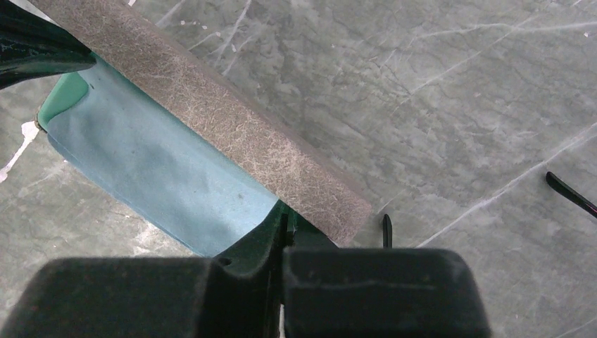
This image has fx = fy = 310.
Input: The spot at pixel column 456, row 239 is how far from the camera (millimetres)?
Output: 180 millimetres
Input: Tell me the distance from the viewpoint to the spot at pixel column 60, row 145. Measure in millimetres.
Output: 169 millimetres
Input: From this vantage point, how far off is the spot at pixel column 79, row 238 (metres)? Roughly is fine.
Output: 0.19 metres
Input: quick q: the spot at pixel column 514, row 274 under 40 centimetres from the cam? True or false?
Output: true
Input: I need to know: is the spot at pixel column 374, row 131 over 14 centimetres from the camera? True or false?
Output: true
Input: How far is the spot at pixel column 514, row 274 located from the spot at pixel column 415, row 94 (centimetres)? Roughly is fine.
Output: 12 centimetres
